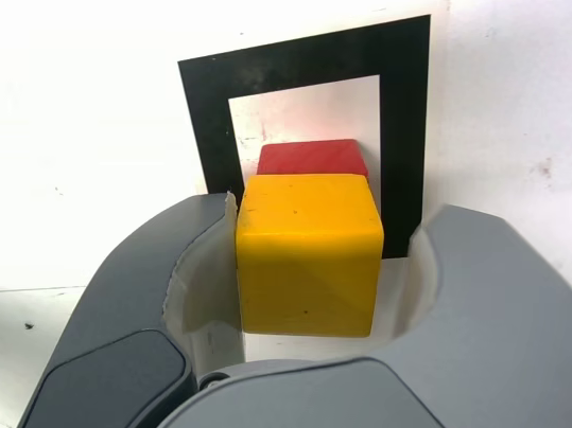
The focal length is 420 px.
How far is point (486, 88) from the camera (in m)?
0.160
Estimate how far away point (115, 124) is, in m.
0.188
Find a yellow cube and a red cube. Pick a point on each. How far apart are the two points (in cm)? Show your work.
Yellow cube: at (308, 254), depth ≈ 11.9 cm
Red cube: at (312, 156), depth ≈ 16.8 cm
Offset across the image ≈ 3.9 cm
Depth offset = 16.8 − 11.9 = 4.9 cm
Straight-line distance = √(offset across the image² + depth offset²) = √(3.9² + 4.9²) = 6.3 cm
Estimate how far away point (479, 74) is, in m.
0.158
